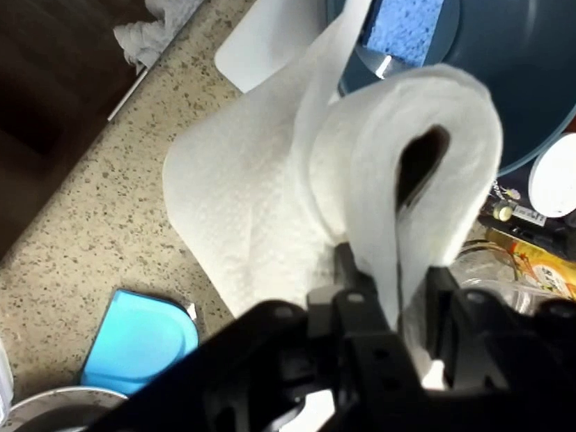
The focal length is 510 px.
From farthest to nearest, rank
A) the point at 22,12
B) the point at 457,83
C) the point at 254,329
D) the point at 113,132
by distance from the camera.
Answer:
the point at 22,12
the point at 113,132
the point at 457,83
the point at 254,329

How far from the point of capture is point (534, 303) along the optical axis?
0.66 metres

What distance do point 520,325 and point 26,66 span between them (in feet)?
4.12

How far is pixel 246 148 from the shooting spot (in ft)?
0.66

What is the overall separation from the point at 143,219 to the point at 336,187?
0.37m

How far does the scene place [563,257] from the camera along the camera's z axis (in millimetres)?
544

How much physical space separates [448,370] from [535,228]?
494 mm

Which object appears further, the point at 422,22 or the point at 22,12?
the point at 22,12

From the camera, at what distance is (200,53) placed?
47.4 cm

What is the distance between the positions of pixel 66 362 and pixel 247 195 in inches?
15.94

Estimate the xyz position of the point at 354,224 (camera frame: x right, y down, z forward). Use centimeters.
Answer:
(2.0, 0.3, 15.5)

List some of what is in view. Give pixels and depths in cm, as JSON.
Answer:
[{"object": "speckled counter", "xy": [106, 207], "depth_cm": 48.2}]

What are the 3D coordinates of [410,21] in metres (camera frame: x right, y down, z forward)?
(0.120, -0.190, 0.503)

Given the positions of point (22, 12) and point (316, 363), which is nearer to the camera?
point (316, 363)

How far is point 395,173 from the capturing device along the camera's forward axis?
0.514ft

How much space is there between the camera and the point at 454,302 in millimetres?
130

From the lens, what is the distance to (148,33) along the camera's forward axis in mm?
534

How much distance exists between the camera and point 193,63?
1.554 ft
